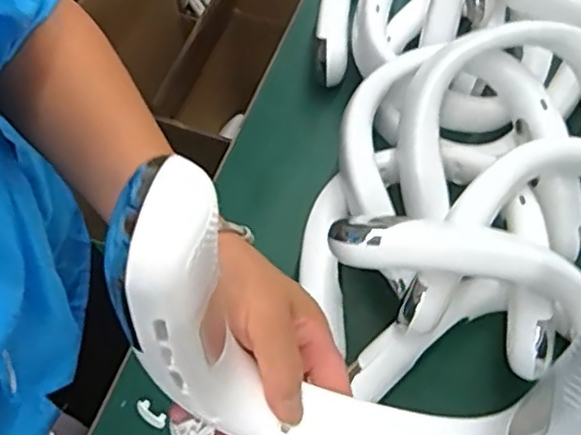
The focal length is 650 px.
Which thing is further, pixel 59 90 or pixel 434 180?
pixel 434 180

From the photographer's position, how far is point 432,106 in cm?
52.4

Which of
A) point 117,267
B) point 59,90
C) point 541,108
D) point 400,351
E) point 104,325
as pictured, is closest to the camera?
point 117,267

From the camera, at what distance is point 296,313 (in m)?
0.35

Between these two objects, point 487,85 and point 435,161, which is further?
point 487,85

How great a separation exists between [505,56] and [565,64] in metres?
0.06

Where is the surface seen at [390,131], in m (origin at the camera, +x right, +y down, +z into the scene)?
(0.096, -0.082, 0.622)

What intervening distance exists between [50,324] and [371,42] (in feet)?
1.20

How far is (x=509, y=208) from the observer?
0.52 m

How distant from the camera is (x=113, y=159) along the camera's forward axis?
1.244 ft

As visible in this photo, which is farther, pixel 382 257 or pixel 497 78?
pixel 497 78

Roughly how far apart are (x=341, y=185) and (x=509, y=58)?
17.6 centimetres

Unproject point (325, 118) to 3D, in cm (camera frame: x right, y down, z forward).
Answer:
(3.4, -9.7, 63.9)

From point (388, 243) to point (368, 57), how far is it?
250mm

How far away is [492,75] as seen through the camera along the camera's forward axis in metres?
0.55

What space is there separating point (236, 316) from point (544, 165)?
29.7cm

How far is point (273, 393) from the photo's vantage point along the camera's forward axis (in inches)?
13.48

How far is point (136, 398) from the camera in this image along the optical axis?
20.56 inches

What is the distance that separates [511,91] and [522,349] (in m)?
0.22

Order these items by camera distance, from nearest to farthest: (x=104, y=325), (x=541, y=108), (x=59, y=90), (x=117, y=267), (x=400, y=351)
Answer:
(x=117, y=267)
(x=59, y=90)
(x=400, y=351)
(x=541, y=108)
(x=104, y=325)

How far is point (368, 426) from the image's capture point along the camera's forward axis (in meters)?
0.35

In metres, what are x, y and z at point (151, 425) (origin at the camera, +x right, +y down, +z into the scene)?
(-0.108, 0.162, 0.516)

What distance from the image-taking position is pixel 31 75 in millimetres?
389
